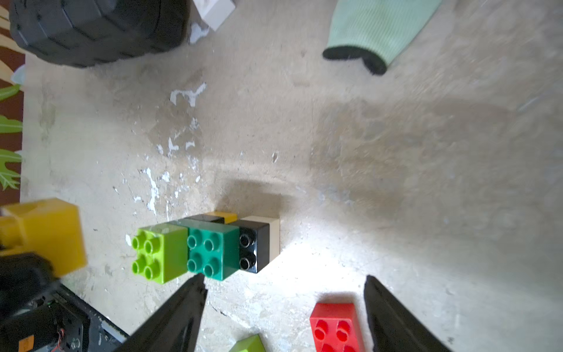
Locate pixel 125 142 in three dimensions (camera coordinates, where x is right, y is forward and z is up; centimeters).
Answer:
(-22.3, 28.7, 4.4)

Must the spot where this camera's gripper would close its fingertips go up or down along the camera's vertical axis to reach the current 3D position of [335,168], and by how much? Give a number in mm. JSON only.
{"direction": "up", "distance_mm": 56}

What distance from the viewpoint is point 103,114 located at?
0.312 metres

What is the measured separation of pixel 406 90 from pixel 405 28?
36 mm

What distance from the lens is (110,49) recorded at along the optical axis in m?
0.236

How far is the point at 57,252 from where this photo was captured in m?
0.095

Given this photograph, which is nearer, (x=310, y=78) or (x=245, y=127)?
(x=310, y=78)

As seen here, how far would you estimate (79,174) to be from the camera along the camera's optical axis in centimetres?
34.7

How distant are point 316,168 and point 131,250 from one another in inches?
11.28

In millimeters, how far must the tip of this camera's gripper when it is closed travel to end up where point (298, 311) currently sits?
102

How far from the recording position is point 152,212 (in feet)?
0.855

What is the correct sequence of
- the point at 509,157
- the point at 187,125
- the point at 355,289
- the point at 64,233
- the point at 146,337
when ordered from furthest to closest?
1. the point at 187,125
2. the point at 355,289
3. the point at 509,157
4. the point at 64,233
5. the point at 146,337

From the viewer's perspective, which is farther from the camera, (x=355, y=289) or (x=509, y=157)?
(x=355, y=289)

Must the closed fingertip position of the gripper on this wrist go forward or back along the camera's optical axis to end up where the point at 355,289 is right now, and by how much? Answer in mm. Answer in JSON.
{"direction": "forward", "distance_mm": 59}

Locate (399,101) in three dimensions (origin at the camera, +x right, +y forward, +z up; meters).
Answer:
(0.086, 0.142, 0.049)

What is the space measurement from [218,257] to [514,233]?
184 millimetres

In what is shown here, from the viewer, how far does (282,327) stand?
7.14 inches

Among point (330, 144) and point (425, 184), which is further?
point (330, 144)

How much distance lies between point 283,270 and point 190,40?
25.8cm

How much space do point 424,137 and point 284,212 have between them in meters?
0.119

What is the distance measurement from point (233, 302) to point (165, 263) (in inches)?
4.05

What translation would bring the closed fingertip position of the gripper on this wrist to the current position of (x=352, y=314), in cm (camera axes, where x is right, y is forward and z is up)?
(5.3, 4.9, -4.4)

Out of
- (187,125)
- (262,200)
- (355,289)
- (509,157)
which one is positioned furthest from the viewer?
(187,125)

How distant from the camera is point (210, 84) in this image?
0.714 feet

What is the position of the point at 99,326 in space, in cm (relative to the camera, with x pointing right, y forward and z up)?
(-28.8, 31.5, -22.5)

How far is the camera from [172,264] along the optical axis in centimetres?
13.7

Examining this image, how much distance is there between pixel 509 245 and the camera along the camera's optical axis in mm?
118
